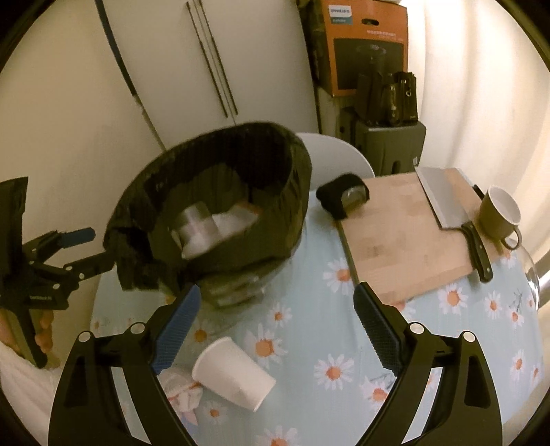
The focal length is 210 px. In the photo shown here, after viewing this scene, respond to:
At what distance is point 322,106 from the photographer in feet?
3.49

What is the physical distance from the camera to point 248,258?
17.1cm

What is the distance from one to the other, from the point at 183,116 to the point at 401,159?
1.21m

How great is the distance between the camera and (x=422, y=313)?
23.6 cm

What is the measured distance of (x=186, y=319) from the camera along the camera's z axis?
0.298ft

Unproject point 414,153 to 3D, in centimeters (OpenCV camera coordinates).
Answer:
(67.6, -35.9, 81.2)

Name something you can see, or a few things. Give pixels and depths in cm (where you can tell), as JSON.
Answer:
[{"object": "white paper cup", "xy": [234, 372], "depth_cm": 20.1}, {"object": "mug", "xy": [500, 214]}, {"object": "bin", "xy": [220, 209], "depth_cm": 39.2}, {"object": "daisy-print table", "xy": [452, 313]}, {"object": "tablecloth", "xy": [309, 329], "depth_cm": 26.8}, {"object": "crumpled tissue", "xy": [179, 386], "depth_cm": 22.3}]

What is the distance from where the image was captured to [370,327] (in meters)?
0.09

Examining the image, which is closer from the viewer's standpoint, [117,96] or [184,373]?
[184,373]

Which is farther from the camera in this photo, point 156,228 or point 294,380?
point 156,228

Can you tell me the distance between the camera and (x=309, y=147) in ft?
1.47

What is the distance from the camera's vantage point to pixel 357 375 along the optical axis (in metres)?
0.21

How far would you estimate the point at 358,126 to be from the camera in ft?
2.57

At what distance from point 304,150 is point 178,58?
44.59 inches

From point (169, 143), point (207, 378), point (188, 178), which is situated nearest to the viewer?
point (207, 378)

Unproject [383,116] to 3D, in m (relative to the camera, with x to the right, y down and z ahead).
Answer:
(0.453, -0.466, 0.706)

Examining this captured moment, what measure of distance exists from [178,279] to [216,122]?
1.22 m

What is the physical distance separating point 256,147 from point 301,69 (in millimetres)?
1009
